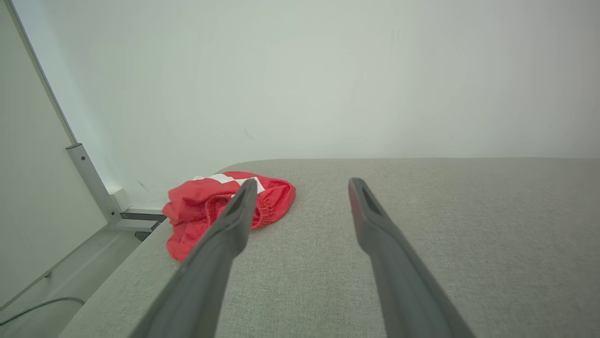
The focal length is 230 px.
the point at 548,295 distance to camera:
7.9 in
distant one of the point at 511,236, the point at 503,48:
the point at 503,48
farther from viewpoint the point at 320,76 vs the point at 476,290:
the point at 320,76
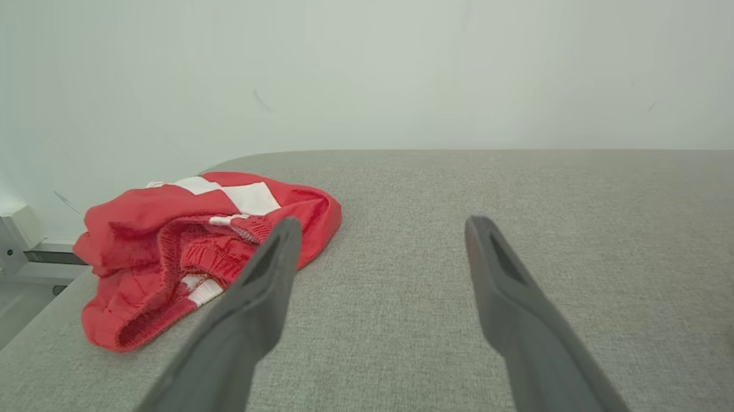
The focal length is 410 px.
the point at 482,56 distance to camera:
22.8 in
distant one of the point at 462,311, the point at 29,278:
the point at 29,278
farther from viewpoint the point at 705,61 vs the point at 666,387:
the point at 705,61
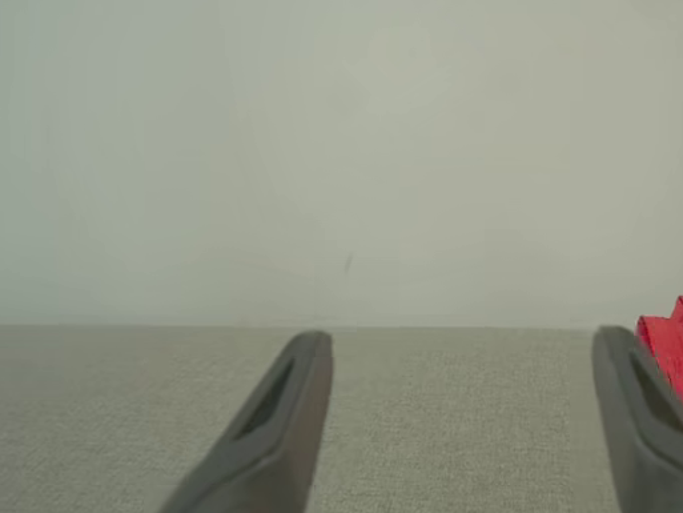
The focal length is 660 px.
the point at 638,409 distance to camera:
3.2 in
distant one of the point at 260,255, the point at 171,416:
the point at 260,255
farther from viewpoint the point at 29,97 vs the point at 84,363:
the point at 29,97
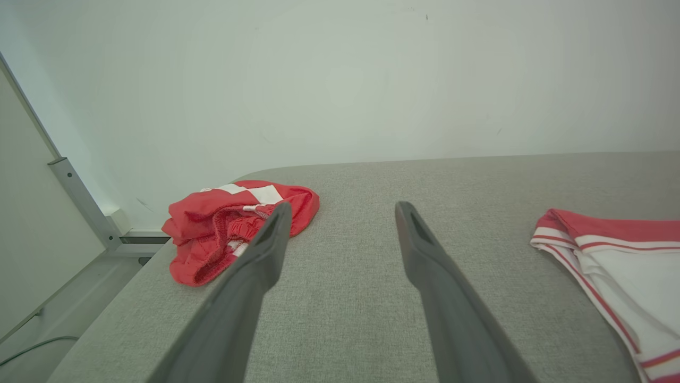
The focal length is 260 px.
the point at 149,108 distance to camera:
26.2 in
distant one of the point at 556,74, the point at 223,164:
the point at 223,164
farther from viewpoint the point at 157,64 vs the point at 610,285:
the point at 157,64
